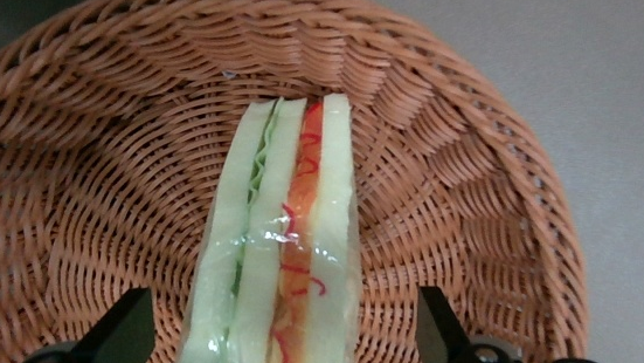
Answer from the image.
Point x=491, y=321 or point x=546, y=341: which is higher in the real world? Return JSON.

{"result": "point x=546, y=341"}

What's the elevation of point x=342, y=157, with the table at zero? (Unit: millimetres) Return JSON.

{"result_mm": 50}

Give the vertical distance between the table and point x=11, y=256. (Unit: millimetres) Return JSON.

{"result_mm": 23}

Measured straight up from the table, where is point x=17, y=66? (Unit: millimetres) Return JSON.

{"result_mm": 52}

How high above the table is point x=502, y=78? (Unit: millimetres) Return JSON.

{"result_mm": 0}

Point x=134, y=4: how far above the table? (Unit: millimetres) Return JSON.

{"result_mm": 50}

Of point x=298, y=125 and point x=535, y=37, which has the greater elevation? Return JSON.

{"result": "point x=298, y=125"}

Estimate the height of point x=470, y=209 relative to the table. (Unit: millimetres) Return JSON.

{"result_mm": 20}

